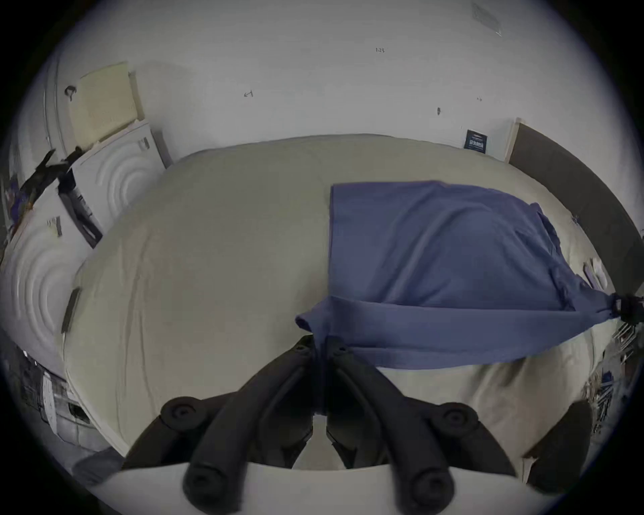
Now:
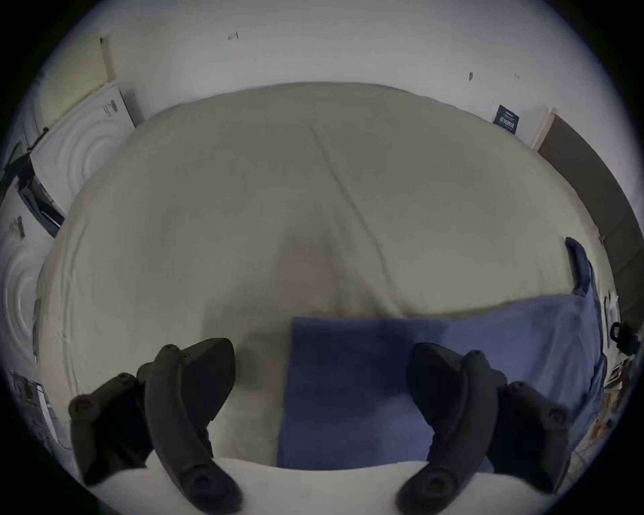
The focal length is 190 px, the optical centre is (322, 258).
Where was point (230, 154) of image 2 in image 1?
[277, 192]
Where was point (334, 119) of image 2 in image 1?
[333, 170]
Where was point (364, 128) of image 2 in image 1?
[352, 175]
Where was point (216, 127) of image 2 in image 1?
[257, 174]
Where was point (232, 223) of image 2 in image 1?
[290, 222]
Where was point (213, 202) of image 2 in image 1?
[276, 214]
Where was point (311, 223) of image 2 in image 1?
[328, 221]
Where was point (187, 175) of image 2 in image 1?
[252, 202]
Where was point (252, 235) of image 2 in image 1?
[302, 226]
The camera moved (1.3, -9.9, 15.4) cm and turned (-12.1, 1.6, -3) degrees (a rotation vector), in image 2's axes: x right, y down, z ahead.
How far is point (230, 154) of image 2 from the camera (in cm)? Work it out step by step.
In image 1: (277, 192)
Lens distortion: too large to triangulate
Estimated depth ≈ 19.1 cm
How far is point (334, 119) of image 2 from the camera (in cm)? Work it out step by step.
In image 1: (333, 170)
Lens distortion: too large to triangulate
Estimated depth ≈ 24.4 cm
